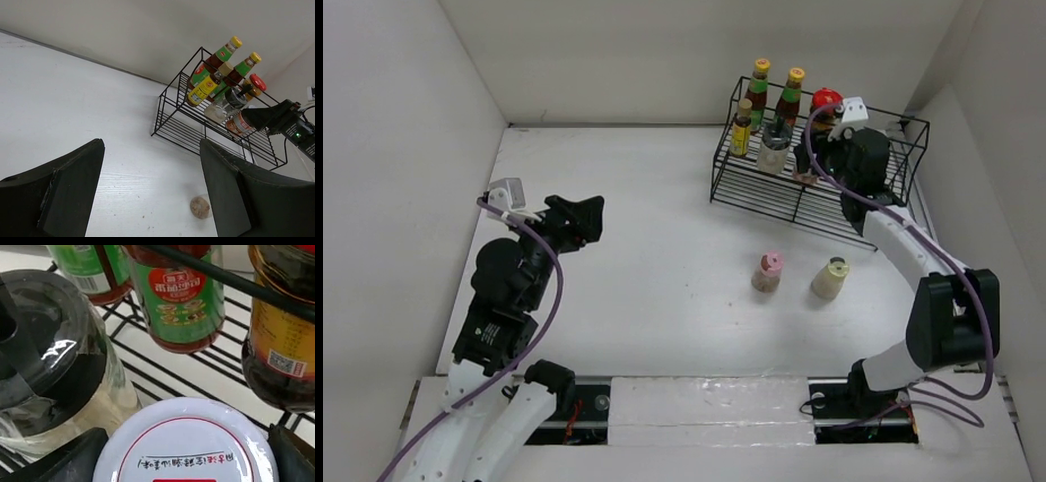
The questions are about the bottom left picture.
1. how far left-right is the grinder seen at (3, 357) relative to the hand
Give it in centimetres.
left: 6.3 cm
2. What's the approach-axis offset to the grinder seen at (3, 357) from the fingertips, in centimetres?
1.2 cm
